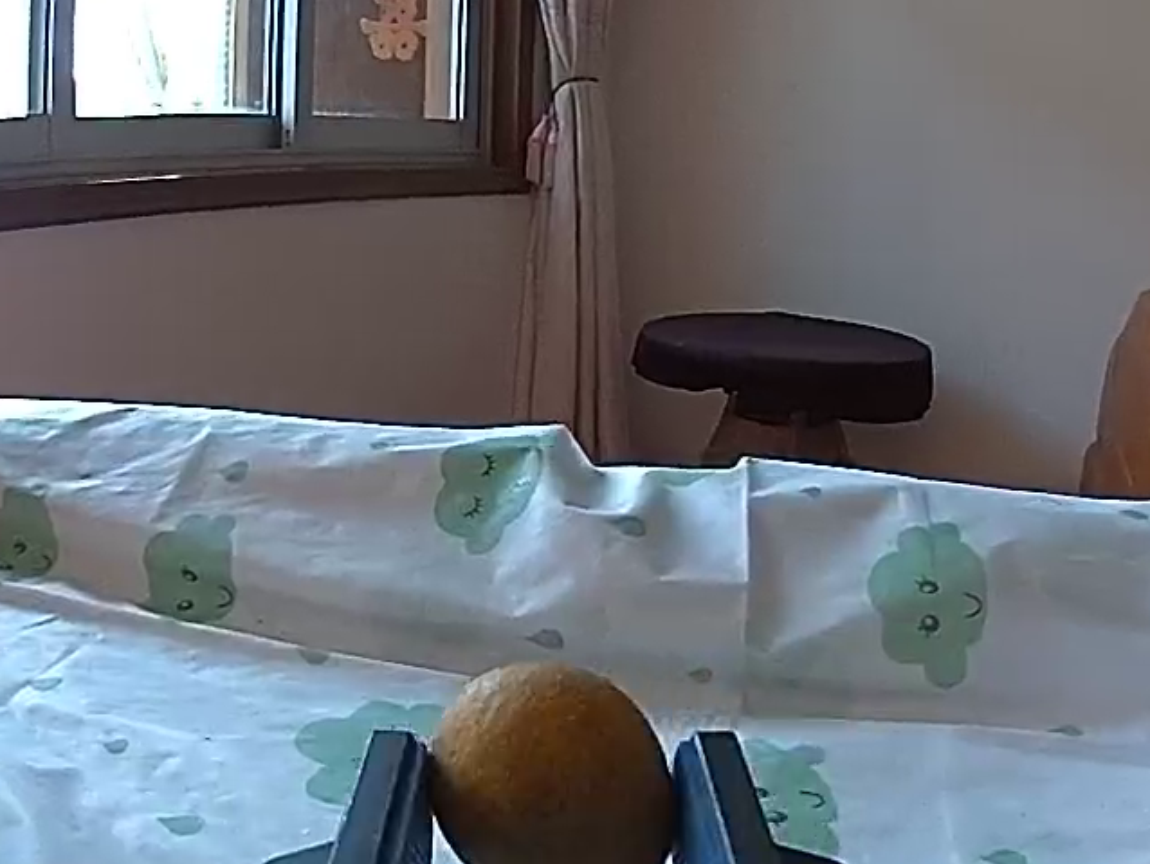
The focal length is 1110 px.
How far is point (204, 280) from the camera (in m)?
1.698
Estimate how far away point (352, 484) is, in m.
0.446
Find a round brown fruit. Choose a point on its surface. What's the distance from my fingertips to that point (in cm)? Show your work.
Where the fingertips would meet: pixel (550, 782), depth ≈ 12.9 cm
Round brown fruit: pixel (552, 801), depth ≈ 11.1 cm
Forward = object depth − fingertip depth = 11.1 − 12.9 = -1.8 cm
Right of the fingertips ≈ 0.0 cm
Down from the fingertips ≈ -0.3 cm
Straight-line distance = √(forward² + right² + down²) = √((-1.8)² + 0.0² + (-0.3)²) = 1.8 cm
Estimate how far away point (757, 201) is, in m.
2.488
